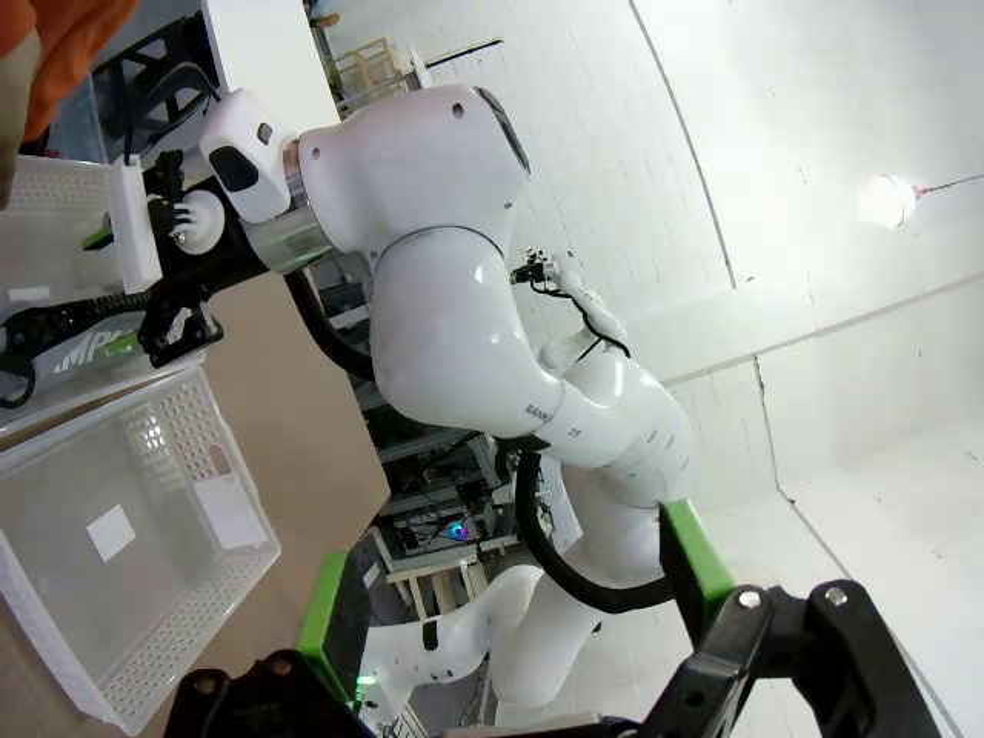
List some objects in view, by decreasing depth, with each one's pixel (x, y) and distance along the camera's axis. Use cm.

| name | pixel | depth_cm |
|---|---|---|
| wooden crate | [371, 73] | 381.6 |
| white plastic basket | [134, 526] | 43.1 |
| white plastic basket | [54, 205] | 40.0 |

